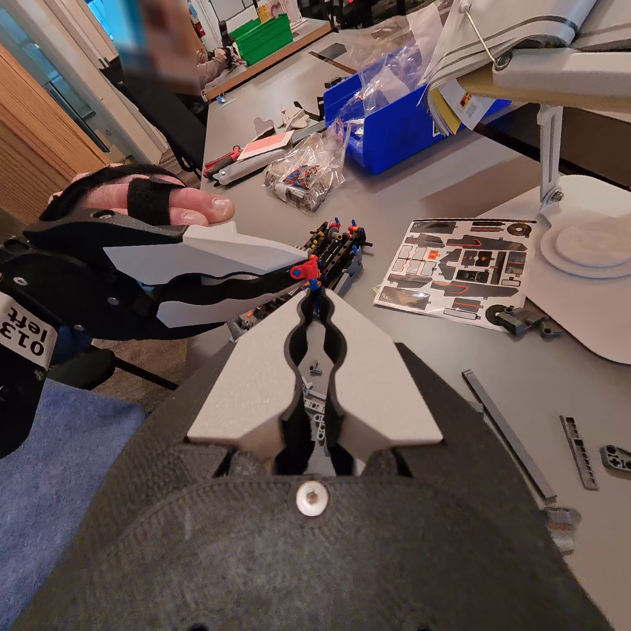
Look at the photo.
(1) Give me the depth of the surface at x=23, y=137. (Unit: cm) Return JSON.
Solution: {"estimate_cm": 46.4}
(2) Quick one: depth of the surface at x=590, y=313? (Unit: cm) Return JSON.
Solution: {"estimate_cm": 24.3}
(3) Going by depth from the camera, is the surface at x=11, y=294 the nearer one relative to the surface at x=492, y=67? Return JSON.
Solution: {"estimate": true}
(4) The surface at x=94, y=72 nearer to the lens than the surface at x=476, y=102? Return JSON.
Solution: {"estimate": false}
(5) Find the depth of the surface at x=452, y=383. (Unit: cm) Return JSON.
Solution: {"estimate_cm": 25.5}
